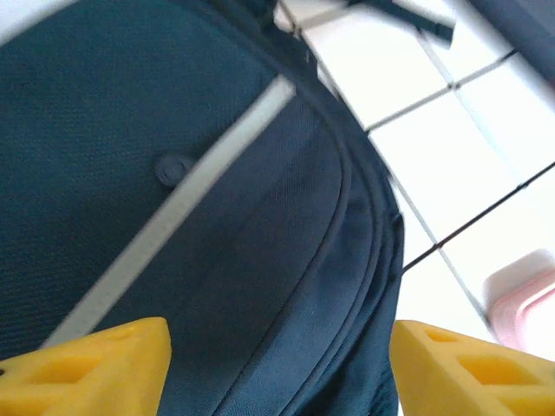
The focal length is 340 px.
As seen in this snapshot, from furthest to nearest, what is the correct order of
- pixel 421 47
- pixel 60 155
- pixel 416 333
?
pixel 421 47
pixel 60 155
pixel 416 333

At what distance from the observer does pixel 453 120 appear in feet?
0.919

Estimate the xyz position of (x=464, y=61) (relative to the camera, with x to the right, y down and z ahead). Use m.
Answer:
(0.166, -0.130, 0.299)

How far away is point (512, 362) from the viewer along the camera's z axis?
6.8 cm

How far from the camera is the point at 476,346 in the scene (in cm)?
7.4

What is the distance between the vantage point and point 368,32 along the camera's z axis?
28.5 cm

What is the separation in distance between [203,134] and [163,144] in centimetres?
1.7

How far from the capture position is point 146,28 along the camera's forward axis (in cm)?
15.0

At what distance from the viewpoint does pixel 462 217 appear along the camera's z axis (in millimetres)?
259

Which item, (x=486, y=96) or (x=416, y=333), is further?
(x=486, y=96)

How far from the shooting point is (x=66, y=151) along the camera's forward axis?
0.132m

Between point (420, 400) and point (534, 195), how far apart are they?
275mm

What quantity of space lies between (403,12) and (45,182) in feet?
1.009

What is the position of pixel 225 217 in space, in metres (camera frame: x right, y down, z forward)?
(-0.019, 0.003, 0.134)

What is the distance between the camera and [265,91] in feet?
0.495

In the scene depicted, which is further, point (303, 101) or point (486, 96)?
point (486, 96)

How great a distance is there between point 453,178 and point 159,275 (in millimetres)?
234

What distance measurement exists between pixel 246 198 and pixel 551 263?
0.869ft

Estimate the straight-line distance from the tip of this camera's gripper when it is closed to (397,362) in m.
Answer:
0.031

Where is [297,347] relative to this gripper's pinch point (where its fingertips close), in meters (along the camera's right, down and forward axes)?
(0.007, 0.022, 0.047)

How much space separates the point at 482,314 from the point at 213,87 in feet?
0.771

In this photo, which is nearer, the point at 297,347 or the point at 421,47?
the point at 297,347

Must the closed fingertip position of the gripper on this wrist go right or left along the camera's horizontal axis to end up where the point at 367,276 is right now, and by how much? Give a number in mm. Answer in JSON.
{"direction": "right", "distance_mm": 41}

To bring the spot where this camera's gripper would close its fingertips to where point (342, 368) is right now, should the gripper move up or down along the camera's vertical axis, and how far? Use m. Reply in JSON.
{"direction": "down", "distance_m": 0.040}

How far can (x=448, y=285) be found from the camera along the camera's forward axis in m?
0.243

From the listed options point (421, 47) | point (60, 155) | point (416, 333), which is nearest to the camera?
point (416, 333)

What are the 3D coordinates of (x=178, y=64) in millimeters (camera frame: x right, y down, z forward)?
(-43, -63, 149)
